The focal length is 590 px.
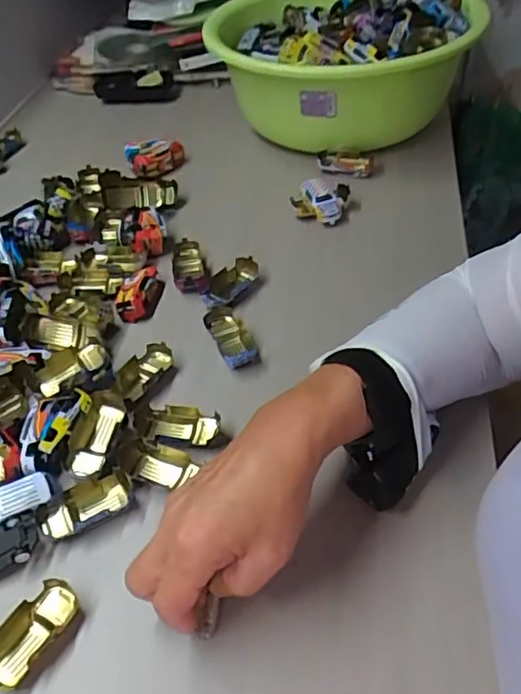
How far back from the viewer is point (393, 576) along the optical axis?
34.7 cm

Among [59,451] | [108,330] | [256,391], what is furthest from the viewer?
[108,330]

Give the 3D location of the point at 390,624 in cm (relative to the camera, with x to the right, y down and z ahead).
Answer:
(7.4, 15.8, 32.6)

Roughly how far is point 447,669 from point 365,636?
0.046m

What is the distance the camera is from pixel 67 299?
55.9cm

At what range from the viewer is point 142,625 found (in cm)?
33.9

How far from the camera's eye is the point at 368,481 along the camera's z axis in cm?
37.0

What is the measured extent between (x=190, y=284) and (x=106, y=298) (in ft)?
0.270

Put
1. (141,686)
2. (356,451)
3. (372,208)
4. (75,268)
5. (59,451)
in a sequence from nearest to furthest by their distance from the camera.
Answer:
(141,686) < (356,451) < (59,451) < (75,268) < (372,208)

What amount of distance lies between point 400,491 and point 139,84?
0.782 metres

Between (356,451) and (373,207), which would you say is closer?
(356,451)

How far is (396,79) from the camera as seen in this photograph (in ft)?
2.176

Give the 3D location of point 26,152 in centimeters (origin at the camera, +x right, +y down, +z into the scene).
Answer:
(-33.2, -27.5, 85.5)

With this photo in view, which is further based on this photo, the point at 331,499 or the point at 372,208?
the point at 372,208

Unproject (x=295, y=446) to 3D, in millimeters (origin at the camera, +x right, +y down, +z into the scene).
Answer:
(19, 54, 314)

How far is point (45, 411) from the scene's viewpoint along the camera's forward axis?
17.15 inches

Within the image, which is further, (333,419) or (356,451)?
(356,451)

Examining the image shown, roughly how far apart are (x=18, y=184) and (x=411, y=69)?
1.715 feet

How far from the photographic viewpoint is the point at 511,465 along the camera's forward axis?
306 millimetres

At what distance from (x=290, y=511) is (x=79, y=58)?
3.043 feet

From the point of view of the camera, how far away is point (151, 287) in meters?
0.562

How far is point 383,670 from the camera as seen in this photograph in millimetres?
309

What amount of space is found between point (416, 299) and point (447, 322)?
3.6 cm
